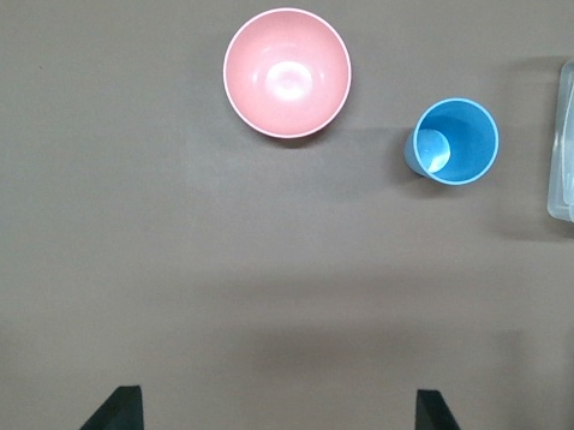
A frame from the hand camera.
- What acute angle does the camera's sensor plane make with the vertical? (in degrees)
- 87°.
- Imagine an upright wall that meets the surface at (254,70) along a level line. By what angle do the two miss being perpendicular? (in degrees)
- 35°.
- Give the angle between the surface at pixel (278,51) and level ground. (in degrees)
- 28°.
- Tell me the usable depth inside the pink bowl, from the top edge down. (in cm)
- 3.8 cm.
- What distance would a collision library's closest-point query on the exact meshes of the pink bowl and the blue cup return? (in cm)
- 7.7 cm.
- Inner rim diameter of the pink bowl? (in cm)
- 12.5 cm.
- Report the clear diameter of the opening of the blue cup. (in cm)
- 7.6 cm.
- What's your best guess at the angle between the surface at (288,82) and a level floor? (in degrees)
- 3°.
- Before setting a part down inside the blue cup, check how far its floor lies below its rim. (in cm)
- 10.1 cm.
